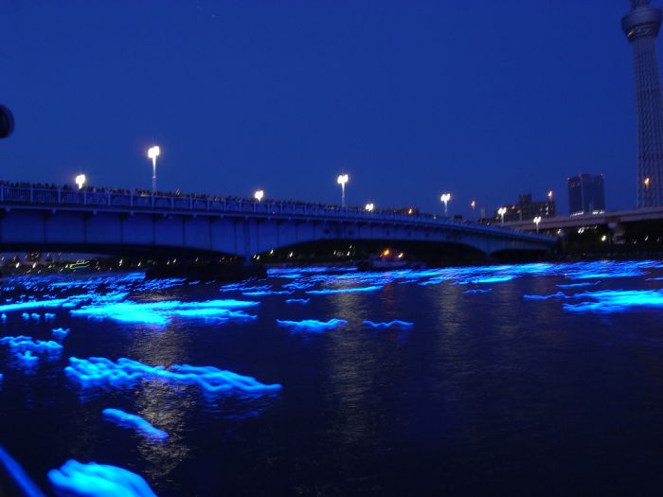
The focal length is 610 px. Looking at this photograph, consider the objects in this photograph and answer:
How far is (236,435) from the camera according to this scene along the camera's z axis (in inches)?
274

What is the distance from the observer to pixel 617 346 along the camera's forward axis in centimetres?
1173

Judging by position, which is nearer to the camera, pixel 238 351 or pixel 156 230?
pixel 238 351

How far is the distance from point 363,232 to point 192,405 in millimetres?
52892

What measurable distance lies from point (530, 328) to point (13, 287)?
60.7 meters

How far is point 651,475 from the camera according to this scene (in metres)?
5.32

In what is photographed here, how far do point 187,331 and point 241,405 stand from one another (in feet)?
30.0

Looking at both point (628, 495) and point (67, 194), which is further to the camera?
point (67, 194)

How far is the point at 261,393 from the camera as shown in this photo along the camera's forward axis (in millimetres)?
9023

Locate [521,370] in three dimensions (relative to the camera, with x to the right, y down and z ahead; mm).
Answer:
(3033, 1951, 9812)

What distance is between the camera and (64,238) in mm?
35625

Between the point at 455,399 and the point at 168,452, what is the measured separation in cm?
378

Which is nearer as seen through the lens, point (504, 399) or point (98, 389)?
point (504, 399)

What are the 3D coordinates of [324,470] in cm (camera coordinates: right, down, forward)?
(-7, 210, 580)

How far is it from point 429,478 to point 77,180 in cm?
4702

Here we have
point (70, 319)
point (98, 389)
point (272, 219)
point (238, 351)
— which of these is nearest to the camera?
point (98, 389)

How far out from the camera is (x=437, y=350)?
1209 centimetres

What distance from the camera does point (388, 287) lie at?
35188 mm

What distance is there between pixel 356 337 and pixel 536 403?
705 cm

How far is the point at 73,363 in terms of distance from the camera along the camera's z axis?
494 inches

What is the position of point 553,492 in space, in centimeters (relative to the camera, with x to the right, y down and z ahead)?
(185, 203, 511)

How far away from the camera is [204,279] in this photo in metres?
54.2

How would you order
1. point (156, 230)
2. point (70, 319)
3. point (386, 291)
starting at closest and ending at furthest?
1. point (70, 319)
2. point (386, 291)
3. point (156, 230)
